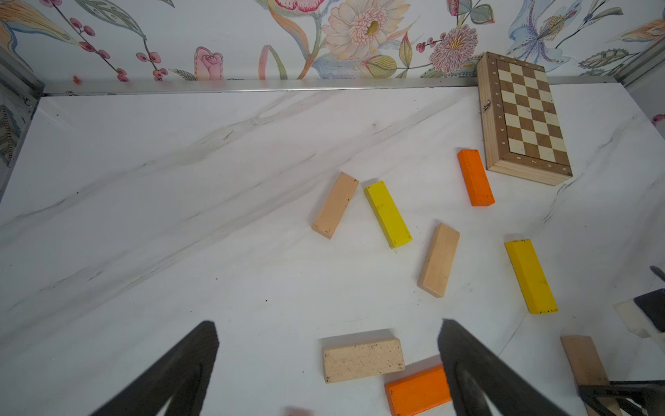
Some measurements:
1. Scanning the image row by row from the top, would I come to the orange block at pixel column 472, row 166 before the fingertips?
Yep.
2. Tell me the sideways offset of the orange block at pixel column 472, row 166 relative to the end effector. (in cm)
Close to 22.5 centimetres to the right.
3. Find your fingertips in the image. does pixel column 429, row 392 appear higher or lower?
Pixel column 429, row 392 is lower in the image.
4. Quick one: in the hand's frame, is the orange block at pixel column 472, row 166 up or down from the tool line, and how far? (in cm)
For the arm to point straight at the orange block at pixel column 472, row 166, its up/down shift in gripper coordinates is 3.1 centimetres down.
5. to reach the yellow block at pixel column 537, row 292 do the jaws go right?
yep
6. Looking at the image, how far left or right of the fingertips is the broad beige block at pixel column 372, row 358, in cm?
I'd say 4.7 centimetres to the right.
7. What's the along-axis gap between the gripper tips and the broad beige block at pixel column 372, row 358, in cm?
I'd say 9.3 centimetres.
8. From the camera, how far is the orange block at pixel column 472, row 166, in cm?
Around 36.7 centimetres.
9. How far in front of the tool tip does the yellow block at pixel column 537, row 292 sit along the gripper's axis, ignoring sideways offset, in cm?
Still 15.8 centimetres.
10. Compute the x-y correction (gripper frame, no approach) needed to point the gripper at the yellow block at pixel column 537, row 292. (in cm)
It's 26.9 centimetres to the right and 14.5 centimetres down in the gripper's frame.
